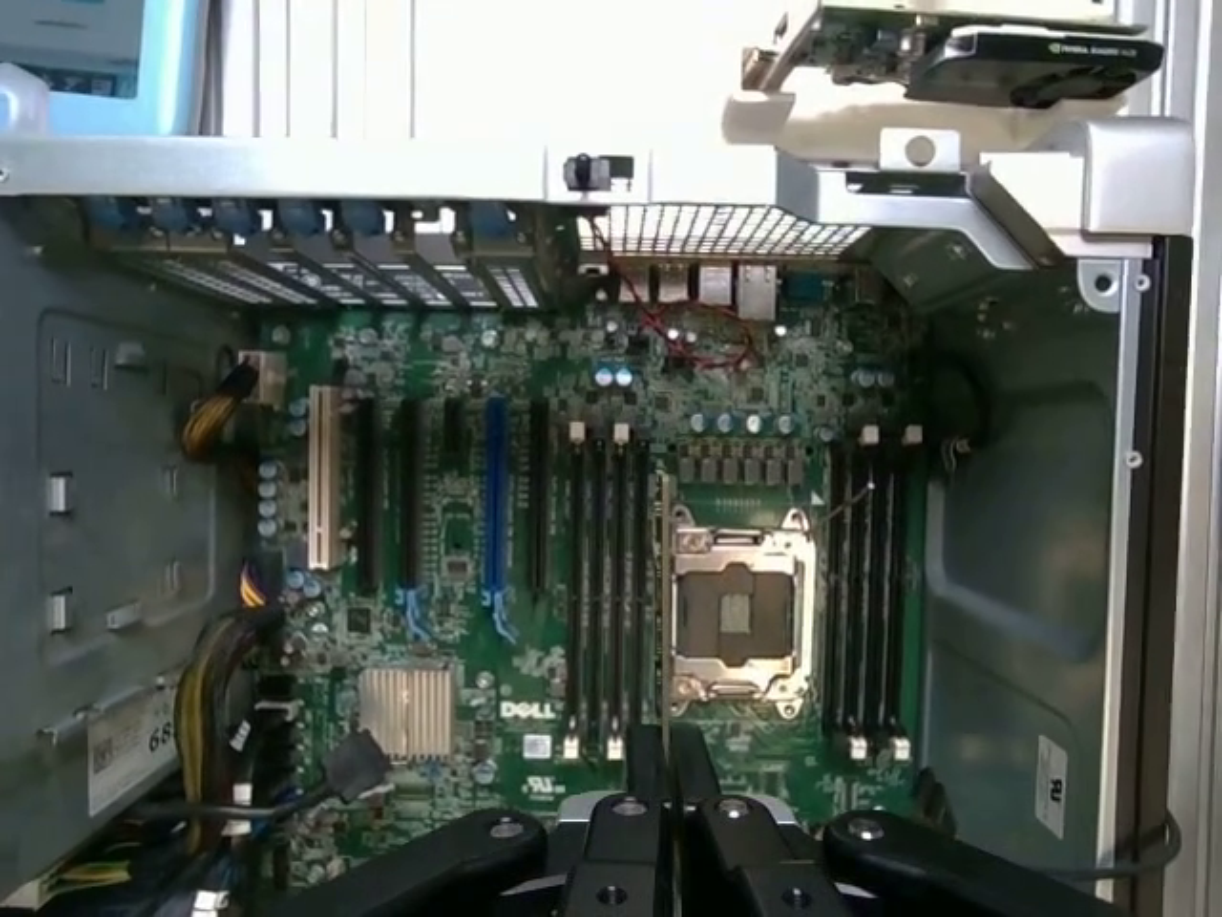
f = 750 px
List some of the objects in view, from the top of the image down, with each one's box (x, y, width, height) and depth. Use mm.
light blue plastic box: [0, 0, 208, 136]; 344 mm
metal computer case: [0, 122, 1191, 740]; 231 mm
green computer motherboard: [258, 273, 664, 613]; 366 mm
silver CPU socket: [670, 504, 147, 214]; 365 mm
black power connector: [323, 730, 68, 72]; 309 mm

